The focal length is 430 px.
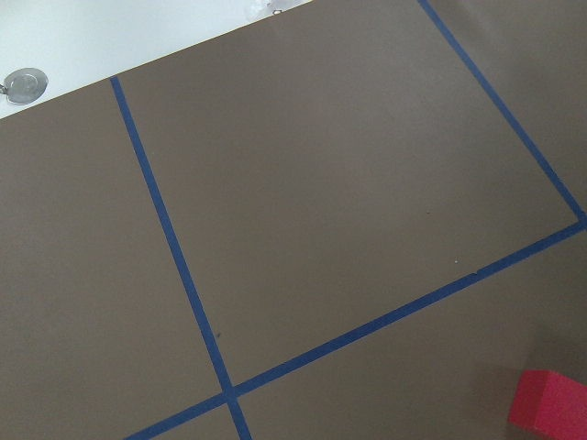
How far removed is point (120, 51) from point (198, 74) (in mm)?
201

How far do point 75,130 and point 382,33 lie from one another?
0.391 meters

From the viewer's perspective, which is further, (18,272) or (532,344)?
(18,272)

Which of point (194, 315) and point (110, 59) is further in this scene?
point (110, 59)

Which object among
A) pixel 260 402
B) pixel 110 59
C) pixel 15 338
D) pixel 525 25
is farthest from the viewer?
pixel 110 59

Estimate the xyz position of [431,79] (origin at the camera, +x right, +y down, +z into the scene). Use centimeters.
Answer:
(16.5, -17.1, 50.9)

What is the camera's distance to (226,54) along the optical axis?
531 millimetres

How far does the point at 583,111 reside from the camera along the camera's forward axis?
19.23 inches

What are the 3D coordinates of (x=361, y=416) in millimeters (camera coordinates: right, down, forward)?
(63, 179, 391)

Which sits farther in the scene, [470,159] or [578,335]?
[470,159]

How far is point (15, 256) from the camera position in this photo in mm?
452

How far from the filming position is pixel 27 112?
51.1cm

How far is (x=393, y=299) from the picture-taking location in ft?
1.395

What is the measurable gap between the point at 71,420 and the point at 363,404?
274 millimetres

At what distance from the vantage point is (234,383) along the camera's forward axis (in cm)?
40.4

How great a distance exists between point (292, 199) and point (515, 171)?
247 millimetres

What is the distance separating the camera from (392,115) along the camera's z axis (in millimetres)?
495

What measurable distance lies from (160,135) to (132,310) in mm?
201

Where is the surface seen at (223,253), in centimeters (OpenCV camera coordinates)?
(-7.4, 3.3, 44.6)

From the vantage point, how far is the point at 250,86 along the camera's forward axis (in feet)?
1.685

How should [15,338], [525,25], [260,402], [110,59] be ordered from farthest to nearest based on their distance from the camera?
[110,59] > [525,25] > [15,338] > [260,402]

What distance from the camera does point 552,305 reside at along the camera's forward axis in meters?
0.418

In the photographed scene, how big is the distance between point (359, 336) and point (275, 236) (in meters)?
0.132
